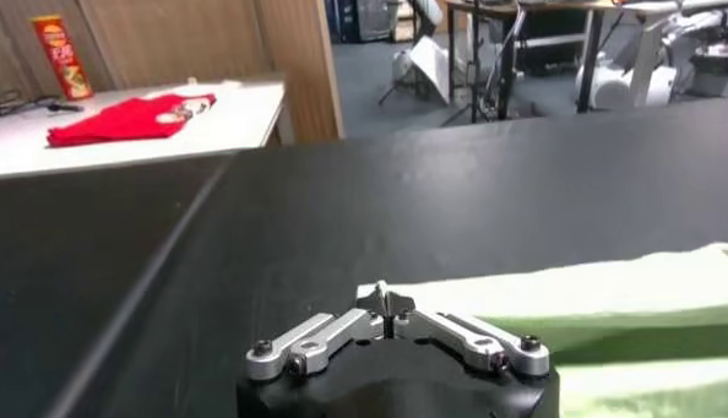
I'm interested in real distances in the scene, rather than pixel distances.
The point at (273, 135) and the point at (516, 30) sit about 1.479 meters from each other.
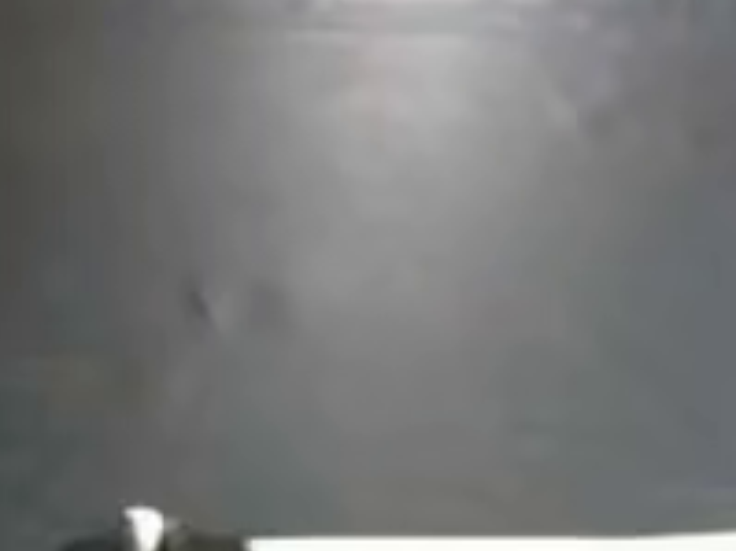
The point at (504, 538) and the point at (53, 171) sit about 0.168 meters from each other.
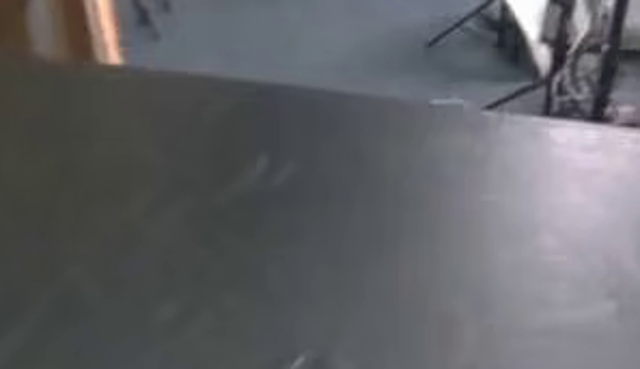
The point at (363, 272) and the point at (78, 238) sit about 0.135 meters from each other.
